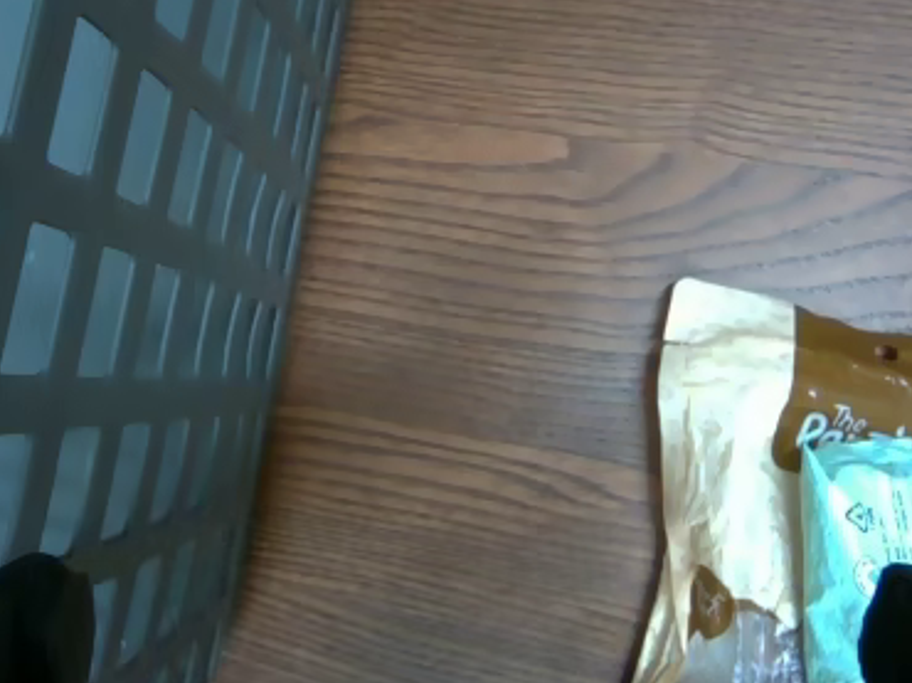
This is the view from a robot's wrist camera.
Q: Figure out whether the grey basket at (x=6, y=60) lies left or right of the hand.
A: left
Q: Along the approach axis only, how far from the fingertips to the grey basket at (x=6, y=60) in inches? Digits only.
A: 2.2
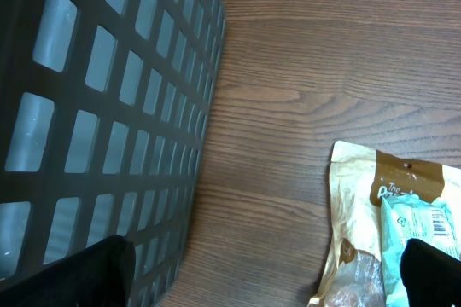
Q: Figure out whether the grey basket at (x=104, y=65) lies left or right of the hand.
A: left
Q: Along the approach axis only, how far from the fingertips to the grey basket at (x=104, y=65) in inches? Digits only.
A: 2.1
